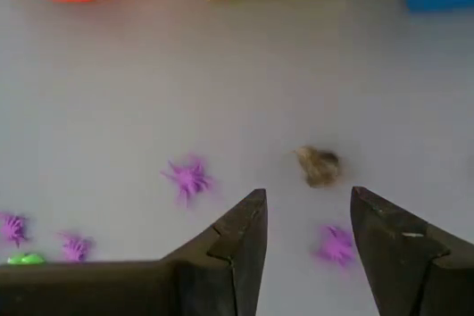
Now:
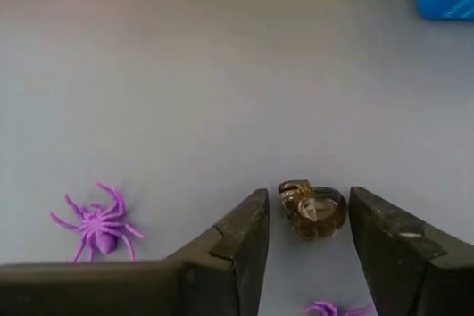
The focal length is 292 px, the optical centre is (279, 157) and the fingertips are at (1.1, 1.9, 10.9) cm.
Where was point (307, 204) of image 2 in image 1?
[312, 163]
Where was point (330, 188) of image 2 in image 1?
[332, 152]
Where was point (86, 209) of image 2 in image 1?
[180, 169]
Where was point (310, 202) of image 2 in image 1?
[314, 161]
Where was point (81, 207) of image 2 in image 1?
[178, 168]
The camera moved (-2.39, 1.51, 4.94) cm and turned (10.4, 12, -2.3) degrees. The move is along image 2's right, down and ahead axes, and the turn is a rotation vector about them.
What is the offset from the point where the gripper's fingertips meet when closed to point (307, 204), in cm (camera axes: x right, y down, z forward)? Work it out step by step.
In image 1: (312, 163)
Lens distortion: small
Without the rotation = (312, 163) rotated by (-10.4, -12, 2.3) degrees = (249, 217)
Disparity in x = 249 − 307 = -58 px
Pixels from centre = 249 − 279 = -30 px
Depth = (focal length × move right − pixels from centre × move ahead) ÷ disparity = (292 × (-2.39) − (-30) × 4.94) ÷ (-58) = (-697.88 − (-148.2)) ÷ (-58) = -549.68 ÷ (-58) = 9.5 cm
Right of the camera = (x − centre x) × depth ÷ focal length = (307 − 279) × 9.5 ÷ 292 = 0.9 cm
Down from the camera = (y − centre y) × depth ÷ focal length = (204 − 157) × 9.5 ÷ 292 = 1.5 cm
Offset = (right, down, depth) − fingertips = (0.9, 1.5, 9.5) − (1.1, 1.9, 10.9) = (-0.2, -0.4, -1.4) cm
Between the fingers? yes
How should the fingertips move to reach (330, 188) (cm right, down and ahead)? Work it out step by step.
In image 1: (332, 152)
Lens distortion: small
Without the rotation = (332, 152) rotated by (-10.4, -12, 2.3) degrees = (270, 206)
Disparity in x = 270 − 330 = -60 px
Pixels from centre = 270 − 279 = -9 px
Depth = (focal length × move right − pixels from centre × move ahead) ÷ disparity = (292 × (-2.39) − (-9) × 4.94) ÷ (-60) = (-697.88 − (-44.46)) ÷ (-60) = -653.42 ÷ (-60) = 10.9 cm
Right of the camera = (x − centre x) × depth ÷ focal length = (330 − 279) × 10.9 ÷ 292 = 1.9 cm
Down from the camera = (y − centre y) × depth ÷ focal length = (188 − 157) × 10.9 ÷ 292 = 1.2 cm
Offset = (right, down, depth) − fingertips = (1.9, 1.2, 10.9) − (1.1, 1.9, 10.9) = (0.8, -0.7, 0.0) cm
Between the fingers? yes
